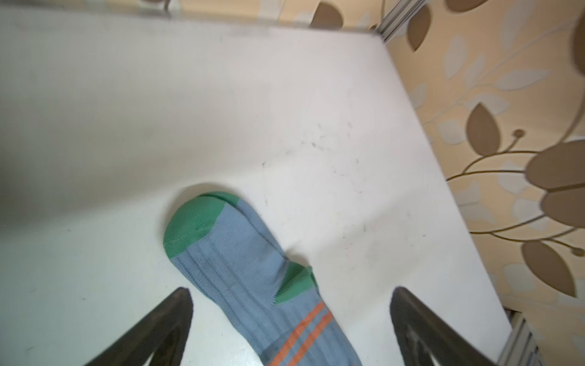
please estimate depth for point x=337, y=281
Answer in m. 0.291 meters
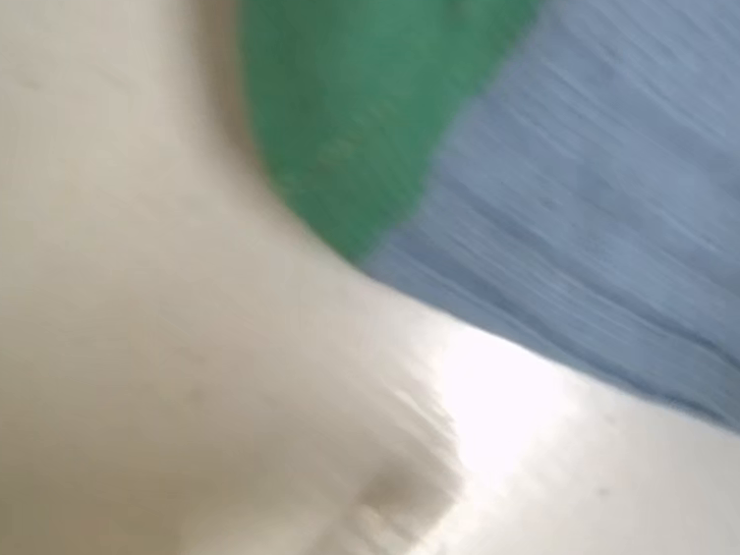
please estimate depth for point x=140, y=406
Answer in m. 0.105 meters
